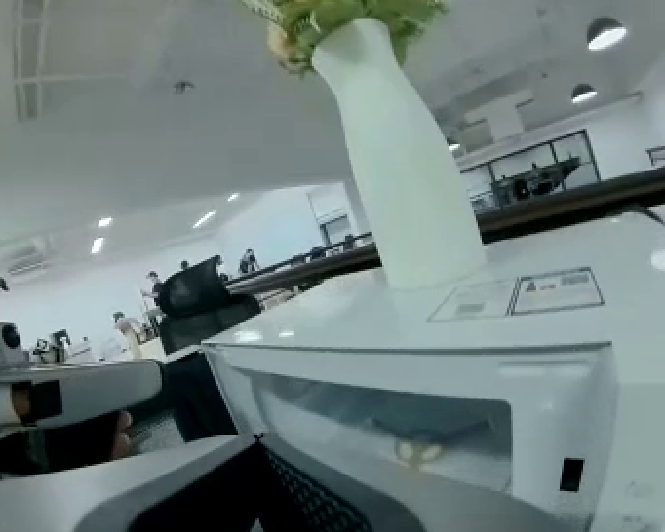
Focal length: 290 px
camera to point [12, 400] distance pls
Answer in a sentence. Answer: Looking through the camera, point [12, 400] is about 75 millimetres away.
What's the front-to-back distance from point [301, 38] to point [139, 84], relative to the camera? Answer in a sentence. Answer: The extra depth of point [139, 84] over point [301, 38] is 2126 millimetres.
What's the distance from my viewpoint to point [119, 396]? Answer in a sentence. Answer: From the lens, point [119, 396] is about 122 millimetres away.
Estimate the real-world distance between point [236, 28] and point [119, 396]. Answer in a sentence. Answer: distance from point [236, 28] to point [119, 396] is roughly 3407 millimetres
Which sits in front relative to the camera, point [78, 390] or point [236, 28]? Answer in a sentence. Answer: Weighing point [78, 390] against point [236, 28] for camera distance, the nearer is point [78, 390].
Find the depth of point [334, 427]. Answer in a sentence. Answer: Point [334, 427] lies at roughly 412 millimetres from the camera.
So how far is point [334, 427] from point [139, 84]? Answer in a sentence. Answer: The distance separating point [334, 427] and point [139, 84] is roughly 3469 millimetres.
